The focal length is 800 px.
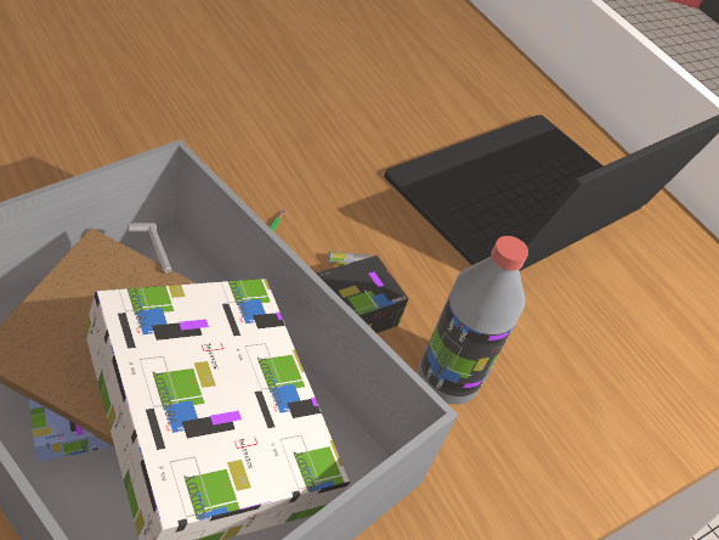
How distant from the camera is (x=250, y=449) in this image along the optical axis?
24.81 inches

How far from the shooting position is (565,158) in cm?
112.8

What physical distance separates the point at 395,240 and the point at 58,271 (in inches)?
15.31

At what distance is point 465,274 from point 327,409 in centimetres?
19.0

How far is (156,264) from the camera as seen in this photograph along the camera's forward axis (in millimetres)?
759

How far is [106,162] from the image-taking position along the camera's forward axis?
0.952 meters

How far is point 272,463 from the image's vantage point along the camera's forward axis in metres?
0.630

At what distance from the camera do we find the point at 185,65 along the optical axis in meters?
1.111

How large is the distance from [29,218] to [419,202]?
0.457m

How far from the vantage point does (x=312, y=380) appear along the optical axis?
80.0 centimetres

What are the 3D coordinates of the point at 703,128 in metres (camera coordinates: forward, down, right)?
(0.905, -0.163, 0.397)

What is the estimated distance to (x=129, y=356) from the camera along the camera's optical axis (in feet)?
2.100

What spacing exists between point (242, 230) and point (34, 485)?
291mm

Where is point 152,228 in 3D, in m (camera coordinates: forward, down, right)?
(0.786, -0.041, -0.201)

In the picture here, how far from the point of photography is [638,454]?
0.822m

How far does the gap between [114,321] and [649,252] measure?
0.705 metres

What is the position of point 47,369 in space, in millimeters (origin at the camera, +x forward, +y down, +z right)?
(690, 84, -264)
